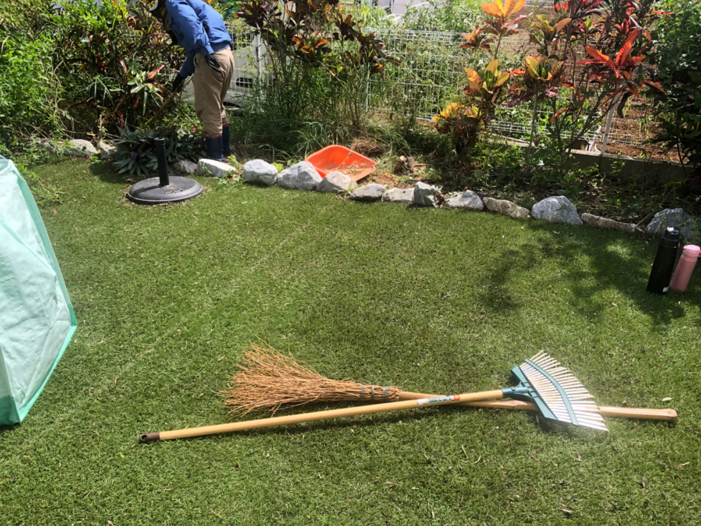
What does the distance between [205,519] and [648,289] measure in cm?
296

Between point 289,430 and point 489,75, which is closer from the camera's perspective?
point 289,430

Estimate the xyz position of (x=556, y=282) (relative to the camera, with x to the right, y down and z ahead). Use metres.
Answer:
(1.40, 0.13, 3.45)

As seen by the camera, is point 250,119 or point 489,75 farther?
point 250,119

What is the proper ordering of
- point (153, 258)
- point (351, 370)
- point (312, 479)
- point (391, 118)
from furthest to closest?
point (391, 118) > point (153, 258) > point (351, 370) > point (312, 479)

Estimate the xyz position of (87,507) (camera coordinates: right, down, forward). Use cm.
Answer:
(-105, 97, 203)

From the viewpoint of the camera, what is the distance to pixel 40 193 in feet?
15.3

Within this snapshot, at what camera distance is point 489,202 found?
4.50 m

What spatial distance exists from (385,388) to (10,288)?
1.77 metres

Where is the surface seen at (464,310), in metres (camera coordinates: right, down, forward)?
(0.72, 0.30, 3.20)

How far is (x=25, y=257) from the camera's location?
238 cm

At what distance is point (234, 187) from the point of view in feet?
16.4

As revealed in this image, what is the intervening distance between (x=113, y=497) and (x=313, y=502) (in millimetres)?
813

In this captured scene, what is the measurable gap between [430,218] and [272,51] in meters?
3.13

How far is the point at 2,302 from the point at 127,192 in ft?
9.36

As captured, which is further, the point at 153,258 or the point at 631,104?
the point at 631,104

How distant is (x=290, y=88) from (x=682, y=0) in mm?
3891

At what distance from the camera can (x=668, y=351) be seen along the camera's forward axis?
9.27 ft

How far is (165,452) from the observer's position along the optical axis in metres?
2.26

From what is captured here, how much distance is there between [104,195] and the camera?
189 inches

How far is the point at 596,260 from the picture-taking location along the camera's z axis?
3.70 metres

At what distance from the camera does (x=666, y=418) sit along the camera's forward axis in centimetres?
238

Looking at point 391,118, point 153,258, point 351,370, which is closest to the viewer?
point 351,370
